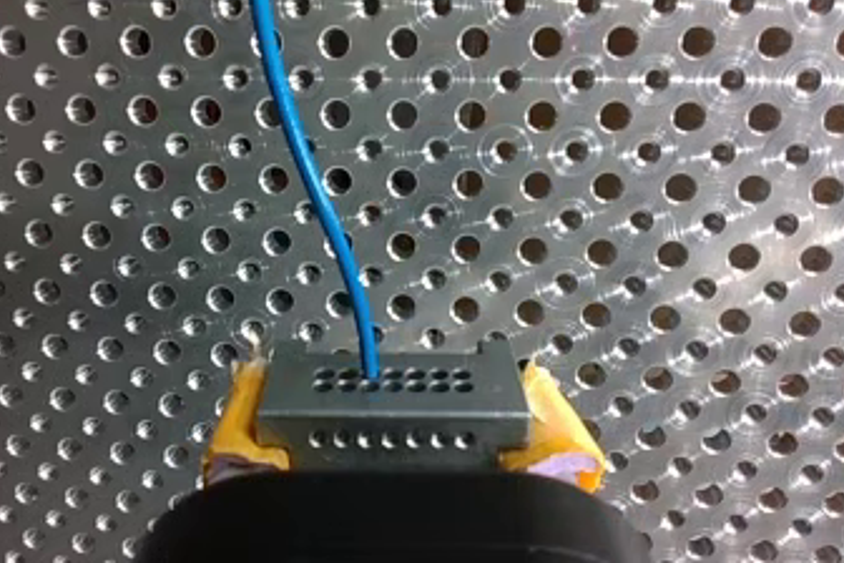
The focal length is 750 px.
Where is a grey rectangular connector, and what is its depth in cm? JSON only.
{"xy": [433, 418], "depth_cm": 10.4}
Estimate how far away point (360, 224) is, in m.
0.235
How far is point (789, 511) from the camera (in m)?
0.247
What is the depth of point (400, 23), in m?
0.215
